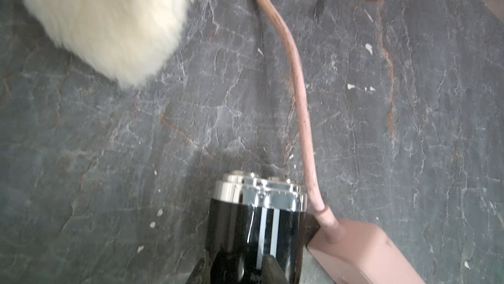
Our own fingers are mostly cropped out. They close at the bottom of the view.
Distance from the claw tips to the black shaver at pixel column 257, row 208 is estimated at 1.2 inches.
